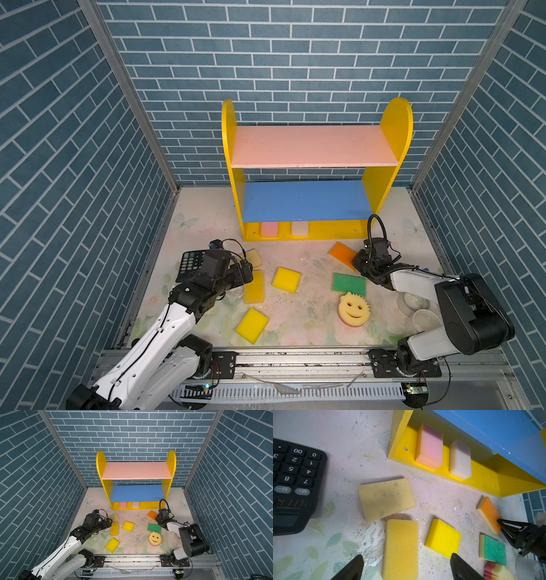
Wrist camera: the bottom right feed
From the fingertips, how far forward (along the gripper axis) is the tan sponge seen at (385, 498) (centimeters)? ~12.3 cm.
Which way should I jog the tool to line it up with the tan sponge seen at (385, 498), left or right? Left.
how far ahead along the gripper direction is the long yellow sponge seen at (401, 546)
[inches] ~2.9 in.
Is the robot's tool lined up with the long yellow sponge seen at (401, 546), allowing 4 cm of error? No.
